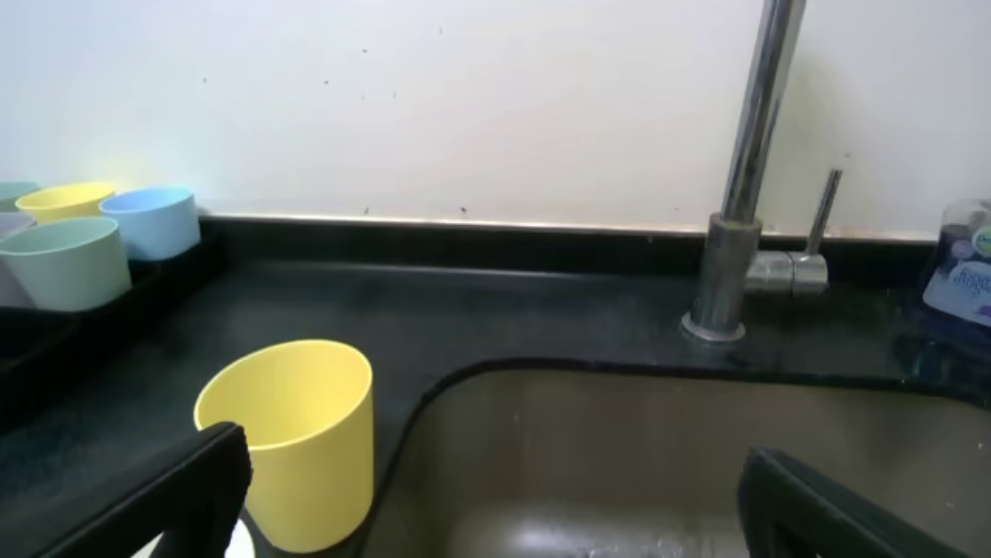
can u tell if the tap near <740, 202> is left or right of gripper Answer: Right.
What is the remaining forward travel for the fingers to reach the tap near <740, 202>, in cm? Round it. Answer: 28 centimeters.
